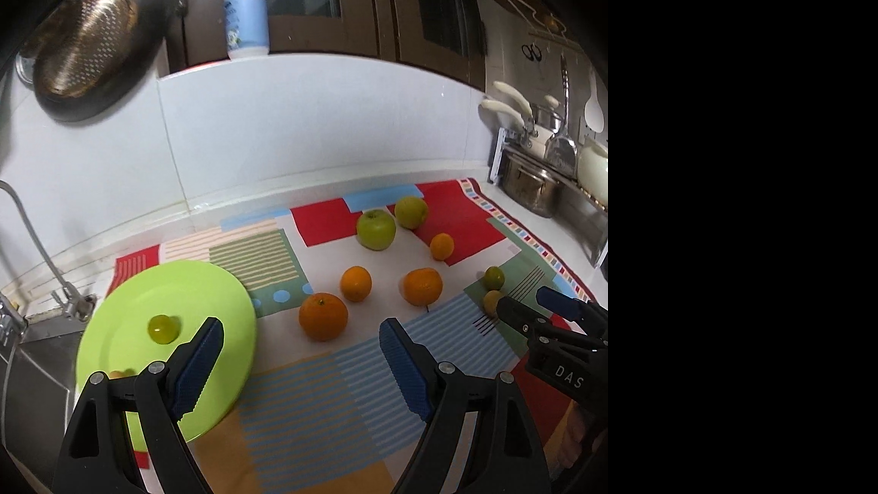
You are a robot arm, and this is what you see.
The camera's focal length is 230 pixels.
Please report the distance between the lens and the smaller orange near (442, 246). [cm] About 24.6 cm.
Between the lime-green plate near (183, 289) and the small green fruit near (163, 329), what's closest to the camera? Looks like the small green fruit.
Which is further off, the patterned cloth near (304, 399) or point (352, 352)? The farther one is point (352, 352).
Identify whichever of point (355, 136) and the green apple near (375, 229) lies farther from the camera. I'd go with point (355, 136).
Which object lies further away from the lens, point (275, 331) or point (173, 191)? Probably point (173, 191).
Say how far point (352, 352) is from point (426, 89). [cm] About 44.4 cm, straight-line.
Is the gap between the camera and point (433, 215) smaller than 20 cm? Nope
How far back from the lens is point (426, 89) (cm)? That's 29.6 cm.
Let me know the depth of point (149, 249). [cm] It's roughly 30.0 cm from the lens.
